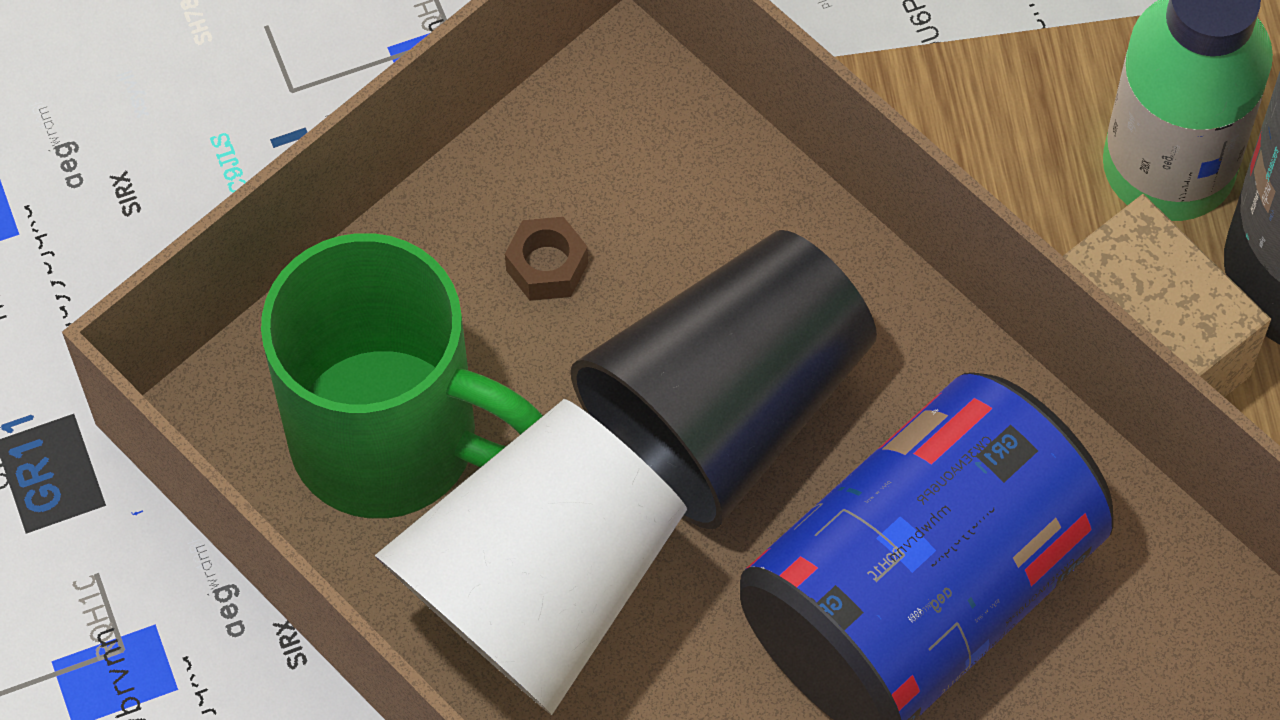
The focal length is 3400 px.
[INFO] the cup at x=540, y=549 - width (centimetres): 8.1
